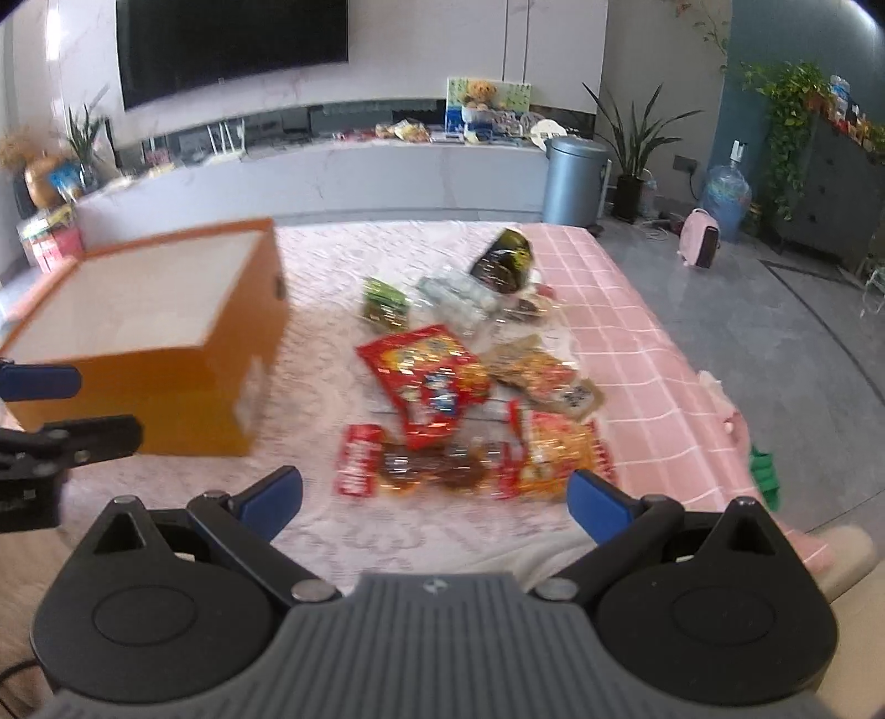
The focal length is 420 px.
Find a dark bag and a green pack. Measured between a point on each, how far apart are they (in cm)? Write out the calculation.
Dark bag: at (504, 260), depth: about 44.7 cm
Green pack: at (382, 302), depth: about 40.6 cm
Offset across the image: about 14.0 cm
Depth offset = 44.7 - 40.6 = 4.1 cm
Straight-line distance = sqrt(offset across the image^2 + depth offset^2) = sqrt(14.0^2 + 4.1^2) = 14.6 cm
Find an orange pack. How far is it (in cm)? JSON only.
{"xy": [559, 454], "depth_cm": 26.9}
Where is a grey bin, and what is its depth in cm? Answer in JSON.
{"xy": [576, 180], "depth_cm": 147.0}
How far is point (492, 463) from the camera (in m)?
0.316
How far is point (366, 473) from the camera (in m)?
0.299
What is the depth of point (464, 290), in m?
0.427
